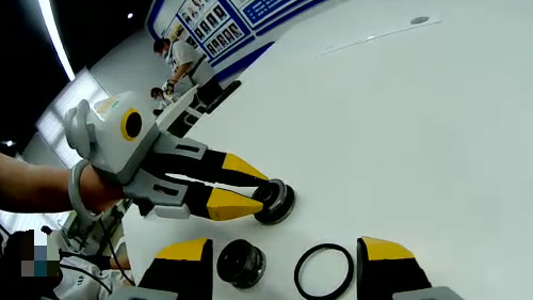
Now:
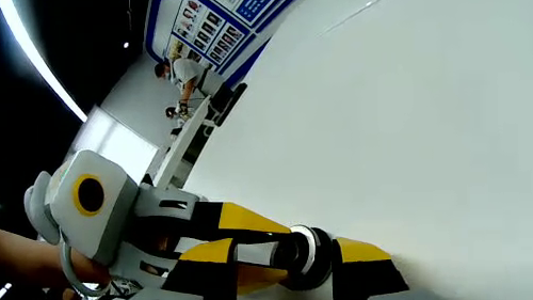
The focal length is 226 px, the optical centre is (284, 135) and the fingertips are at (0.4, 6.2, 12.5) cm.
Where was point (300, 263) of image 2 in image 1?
[270, 202]
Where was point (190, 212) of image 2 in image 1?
[201, 155]
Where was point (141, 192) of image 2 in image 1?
[161, 136]
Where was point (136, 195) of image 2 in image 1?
[157, 137]
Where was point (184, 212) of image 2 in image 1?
[196, 155]
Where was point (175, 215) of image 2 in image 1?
[188, 155]
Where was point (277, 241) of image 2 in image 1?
[258, 187]
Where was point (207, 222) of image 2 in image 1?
[213, 164]
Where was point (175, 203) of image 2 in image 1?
[189, 147]
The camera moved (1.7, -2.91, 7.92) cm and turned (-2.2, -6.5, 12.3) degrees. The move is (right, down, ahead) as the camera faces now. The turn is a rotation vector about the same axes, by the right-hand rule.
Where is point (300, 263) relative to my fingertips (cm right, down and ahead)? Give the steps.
Match in image 1: (270, 202)
Lens distortion: too large to triangulate
Depth by eye ≈ 11.5 cm
Right of the camera ≈ 0.9 cm
Down from the camera ≈ 7.4 cm
From the fingertips = (right, down, depth) - fingertips = (0.9, 7.4, 11.5) - (0.4, 6.2, 12.5) = (0.5, 1.2, -1.0) cm
Would the fingertips close on that exact spot? maybe
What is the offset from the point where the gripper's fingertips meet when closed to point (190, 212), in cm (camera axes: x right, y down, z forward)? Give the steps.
Match in image 1: (201, 155)
Lens distortion: too large to triangulate
Depth by eye ≈ 13.9 cm
Right of the camera ≈ -6.5 cm
Down from the camera ≈ 5.3 cm
From the fingertips = (right, down, depth) - fingertips = (-6.5, 5.3, 13.9) - (0.4, 6.2, 12.5) = (-6.9, -0.9, 1.4) cm
Would the fingertips close on that exact spot? no
